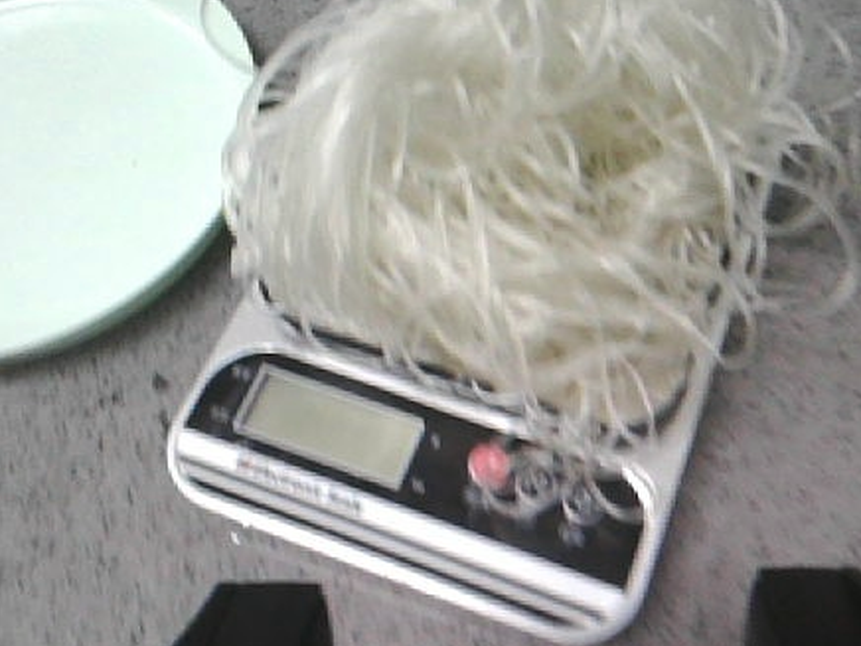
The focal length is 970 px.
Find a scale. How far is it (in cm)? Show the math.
Pixel: (413, 483)
Edges: (202, 371), (669, 511)
Apparent span = √((669 − 202)² + (511 − 371)²) = 488 px
Physical span ≈ 14.9 cm
Distance = focal length × physical span / apparent span = 970 × 14.9 / 488 = 29.6 cm
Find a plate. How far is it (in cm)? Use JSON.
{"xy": [68, 97], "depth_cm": 37.4}
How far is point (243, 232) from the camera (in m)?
0.267
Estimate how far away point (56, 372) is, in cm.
32.8
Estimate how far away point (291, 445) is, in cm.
29.2
